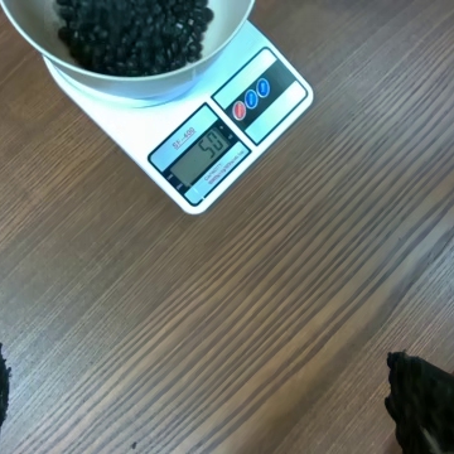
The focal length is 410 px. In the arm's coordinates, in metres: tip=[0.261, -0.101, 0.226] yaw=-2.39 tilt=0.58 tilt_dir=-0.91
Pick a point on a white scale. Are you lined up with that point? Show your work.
White scale: pixel (231, 131)
Spot straight below the gripper: (187, 304)
Error right in the image ≈ 0.033 m
Error up in the image ≈ 0.140 m
Image right, in the arm's axes = (cos(yaw), sin(yaw)) = (cos(-2.39), sin(-2.39)) = (-0.731, -0.683)
Image up, in the arm's axes = (-sin(yaw), cos(yaw)) = (0.683, -0.731)
Move = error right × image right + error up × image up = 0.033 × (-0.731, -0.683) + 0.140 × (0.683, -0.731) = (0.071, -0.125) m
New position = tip + move = (0.261, -0.101) + (0.071, -0.125) = (0.332, -0.226) m
Distance to move = √(0.071² + (-0.125)²) = 0.144 m
Lined up (within 0.02 m)? 0.144 ≥ 0.02, so no
